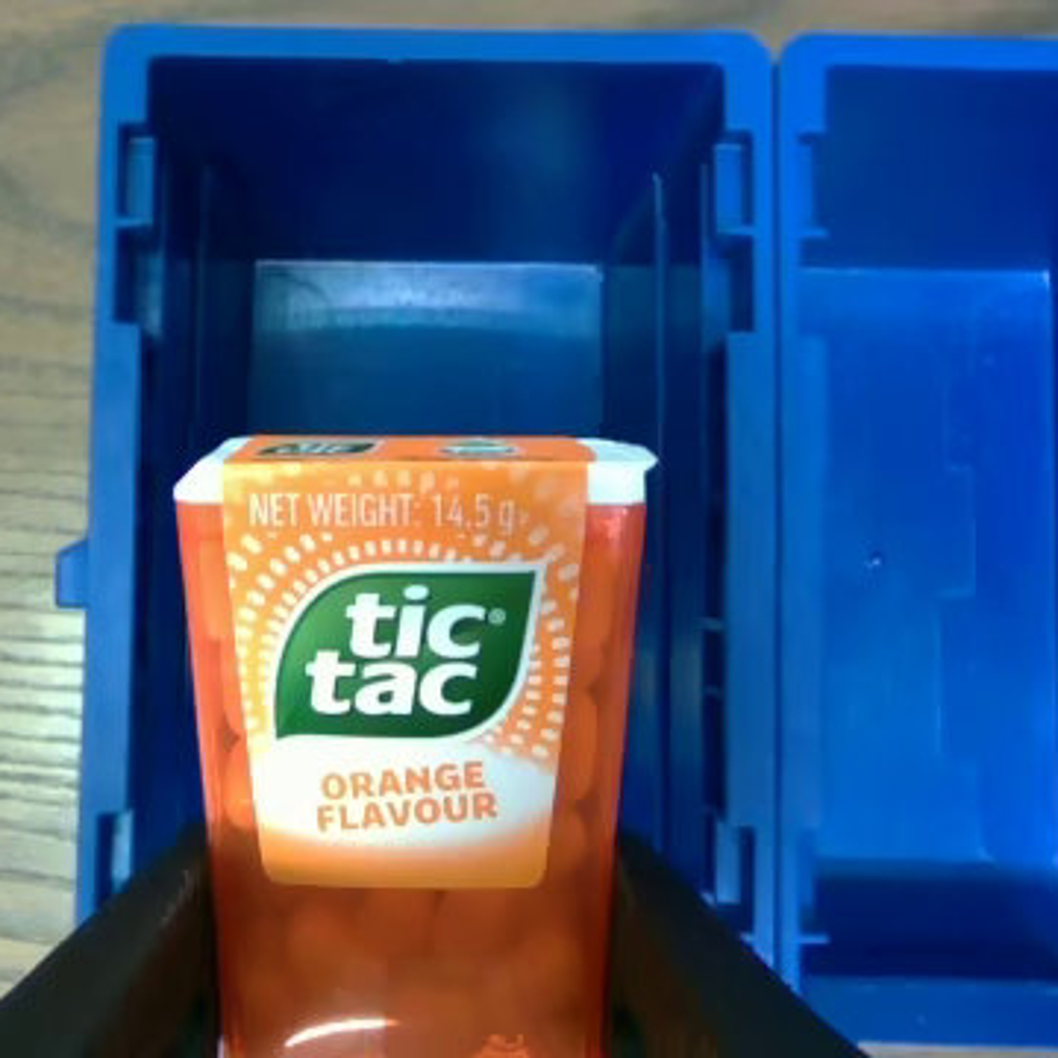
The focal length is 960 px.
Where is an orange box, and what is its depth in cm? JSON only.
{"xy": [407, 562], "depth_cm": 7.7}
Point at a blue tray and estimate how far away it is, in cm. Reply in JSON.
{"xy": [988, 783], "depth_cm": 20.7}
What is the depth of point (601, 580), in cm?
7.8
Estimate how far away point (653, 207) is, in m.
0.17
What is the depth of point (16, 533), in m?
0.22
